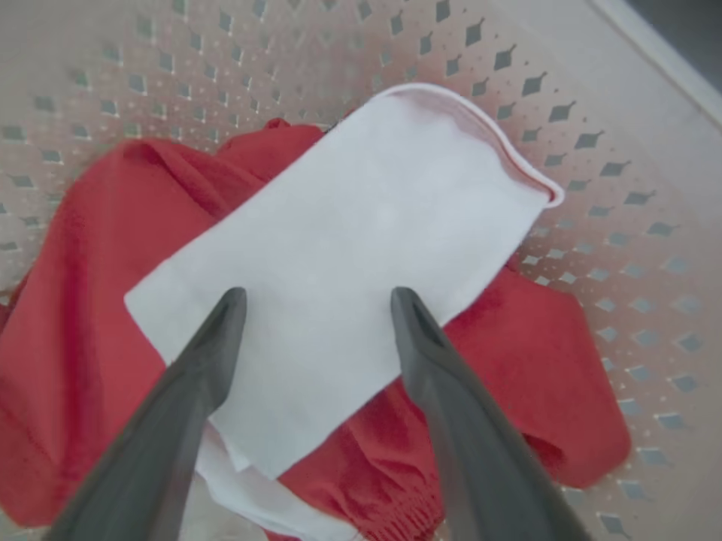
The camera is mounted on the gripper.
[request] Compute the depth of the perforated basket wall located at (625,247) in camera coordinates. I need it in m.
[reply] Roughly 0.14 metres
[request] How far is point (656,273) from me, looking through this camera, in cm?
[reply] Roughly 14 centimetres
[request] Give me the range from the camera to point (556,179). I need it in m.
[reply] Roughly 0.15 metres
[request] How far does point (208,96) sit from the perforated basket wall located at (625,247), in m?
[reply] Roughly 0.17 metres
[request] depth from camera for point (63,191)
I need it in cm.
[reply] Roughly 12 centimetres
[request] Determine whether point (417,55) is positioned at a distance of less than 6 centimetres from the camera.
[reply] No
